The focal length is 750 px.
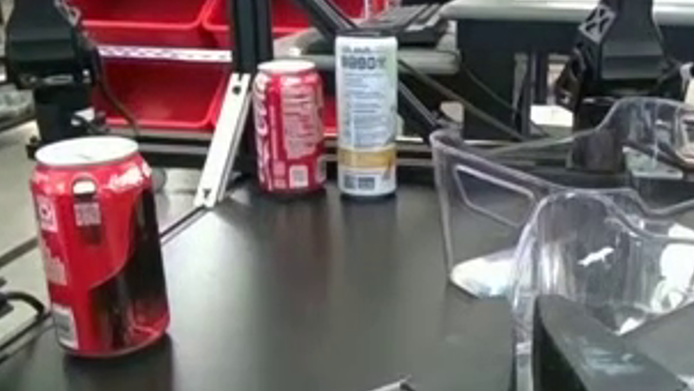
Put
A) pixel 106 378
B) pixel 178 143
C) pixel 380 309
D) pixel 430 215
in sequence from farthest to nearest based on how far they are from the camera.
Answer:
pixel 178 143 > pixel 430 215 > pixel 380 309 > pixel 106 378

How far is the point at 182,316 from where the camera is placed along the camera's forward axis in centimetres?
54.4

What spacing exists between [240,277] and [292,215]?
137 mm

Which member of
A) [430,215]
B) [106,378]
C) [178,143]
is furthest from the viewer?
[178,143]

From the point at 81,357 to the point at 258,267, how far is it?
0.159 metres

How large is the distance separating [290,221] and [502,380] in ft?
2.086

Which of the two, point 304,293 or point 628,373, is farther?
point 304,293

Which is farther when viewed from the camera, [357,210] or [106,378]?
[357,210]

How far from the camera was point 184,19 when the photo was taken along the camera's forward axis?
119.50 inches

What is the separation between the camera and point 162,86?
3224 millimetres

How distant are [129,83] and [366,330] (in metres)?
2.927

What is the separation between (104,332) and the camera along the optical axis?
0.477 meters

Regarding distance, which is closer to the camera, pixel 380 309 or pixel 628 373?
pixel 628 373

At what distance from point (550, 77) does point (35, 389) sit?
933 millimetres

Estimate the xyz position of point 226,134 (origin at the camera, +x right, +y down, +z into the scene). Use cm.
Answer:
(-12.0, -6.2, 79.1)

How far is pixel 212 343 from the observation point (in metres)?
0.505

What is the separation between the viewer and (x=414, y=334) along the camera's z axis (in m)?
0.500

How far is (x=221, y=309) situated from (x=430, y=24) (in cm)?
96.2

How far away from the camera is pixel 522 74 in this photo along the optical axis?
117.5 cm

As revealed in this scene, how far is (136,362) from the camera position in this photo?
489 mm

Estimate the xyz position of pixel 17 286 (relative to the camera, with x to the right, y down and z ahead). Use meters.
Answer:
(-0.244, 0.068, 0.598)

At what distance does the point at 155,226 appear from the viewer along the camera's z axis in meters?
0.485

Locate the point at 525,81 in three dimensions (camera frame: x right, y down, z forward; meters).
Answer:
(0.288, -0.183, 1.177)
